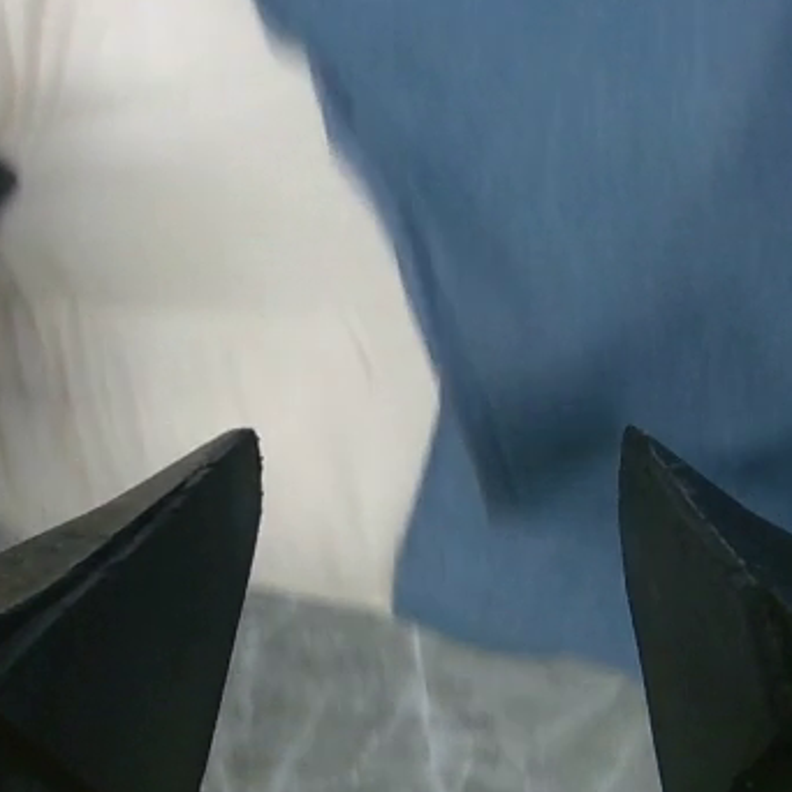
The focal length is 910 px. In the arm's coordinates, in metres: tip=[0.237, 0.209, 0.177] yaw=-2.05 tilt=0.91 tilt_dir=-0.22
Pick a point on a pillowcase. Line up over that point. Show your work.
Pillowcase: at (682, 142)
Going straight down, the gripper lands at: (533, 422)
Offset right in the image: about 0.034 m
Offset up in the image: about 0.060 m
Image right, in the arm's axes = (cos(yaw), sin(yaw)) = (cos(-2.05), sin(-2.05)) = (-0.461, -0.887)
Image up, in the arm's axes = (-sin(yaw), cos(yaw)) = (0.887, -0.461)
Move = offset right * image right + offset up * image up = 0.034 * (-0.461, -0.887) + 0.060 * (0.887, -0.461) = (0.038, -0.058) m
Target = tip + move = (0.237, 0.209) + (0.038, -0.058) = (0.275, 0.151) m
Length of the move = sqrt(0.038^2 + (-0.058)^2) = 0.069 m
Lined up to begin with (within 0.02 m)? 0.069 >= 0.02, so no
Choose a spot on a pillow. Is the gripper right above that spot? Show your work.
Pillow: at (59, 26)
Going straight down, the gripper lands at: (533, 422)
Offset right in the image: about -0.151 m
Offset up in the image: about 0.113 m
Image right, in the arm's axes = (cos(yaw), sin(yaw)) = (cos(-2.05), sin(-2.05)) = (-0.461, -0.887)
Image up, in the arm's axes = (-sin(yaw), cos(yaw)) = (0.887, -0.461)
Move = offset right * image right + offset up * image up = -0.151 * (-0.461, -0.887) + 0.113 * (0.887, -0.461) = (0.170, 0.082) m
Target = tip + move = (0.237, 0.209) + (0.170, 0.082) = (0.407, 0.291) m
Length of the move = sqrt(0.170^2 + 0.082^2) = 0.189 m
Lined up (within 0.02 m)? 0.189 >= 0.02, so no
